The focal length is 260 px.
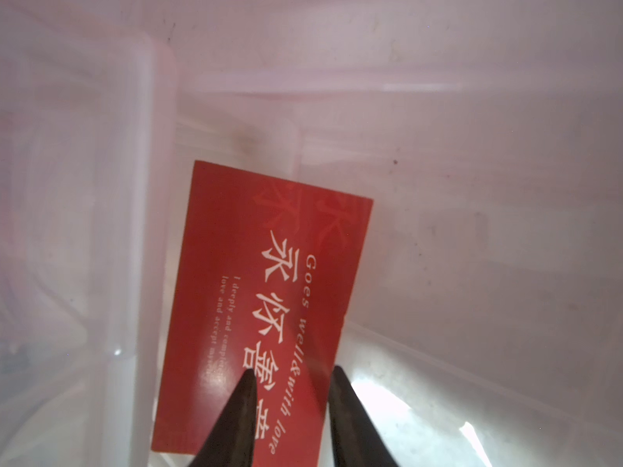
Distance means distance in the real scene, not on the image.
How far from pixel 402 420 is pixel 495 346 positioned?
46mm

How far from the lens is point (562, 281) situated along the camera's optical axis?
8.4 centimetres

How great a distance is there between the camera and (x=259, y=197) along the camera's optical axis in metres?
0.091

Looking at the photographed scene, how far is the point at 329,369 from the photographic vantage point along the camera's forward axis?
0.093 meters

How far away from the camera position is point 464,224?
0.309ft

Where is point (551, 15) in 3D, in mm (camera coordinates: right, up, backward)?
(70, 59, -82)

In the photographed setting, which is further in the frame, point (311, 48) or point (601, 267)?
point (311, 48)

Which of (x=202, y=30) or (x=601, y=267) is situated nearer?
(x=601, y=267)

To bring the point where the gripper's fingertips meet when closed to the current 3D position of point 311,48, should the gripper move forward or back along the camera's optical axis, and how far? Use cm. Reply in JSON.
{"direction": "forward", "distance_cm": 2.1}

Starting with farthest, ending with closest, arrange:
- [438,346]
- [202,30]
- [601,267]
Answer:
[202,30] → [438,346] → [601,267]

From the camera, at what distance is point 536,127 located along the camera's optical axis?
0.084 m

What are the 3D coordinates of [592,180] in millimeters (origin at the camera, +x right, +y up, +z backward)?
(79, 14, -80)

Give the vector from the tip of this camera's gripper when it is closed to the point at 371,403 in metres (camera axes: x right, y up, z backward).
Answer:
(0.031, -0.017, -0.019)

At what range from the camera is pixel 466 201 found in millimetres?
93

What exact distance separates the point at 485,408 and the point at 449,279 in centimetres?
4.3

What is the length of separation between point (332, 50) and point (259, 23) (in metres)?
0.045

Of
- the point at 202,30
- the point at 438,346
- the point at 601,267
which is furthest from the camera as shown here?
the point at 202,30

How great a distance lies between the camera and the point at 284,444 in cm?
9.1

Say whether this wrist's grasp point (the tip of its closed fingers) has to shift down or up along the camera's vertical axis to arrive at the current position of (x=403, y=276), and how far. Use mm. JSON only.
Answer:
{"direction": "up", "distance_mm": 35}

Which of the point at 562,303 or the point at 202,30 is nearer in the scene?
the point at 562,303

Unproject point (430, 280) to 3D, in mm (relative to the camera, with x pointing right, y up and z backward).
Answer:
(44, -16, -101)

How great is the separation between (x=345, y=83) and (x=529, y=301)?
0.098 m

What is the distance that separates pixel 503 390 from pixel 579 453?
0.87 inches

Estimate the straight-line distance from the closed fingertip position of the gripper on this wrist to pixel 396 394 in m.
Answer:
0.044

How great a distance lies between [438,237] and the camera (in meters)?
0.098

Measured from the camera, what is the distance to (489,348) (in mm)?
94

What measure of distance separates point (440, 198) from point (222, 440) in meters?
0.095
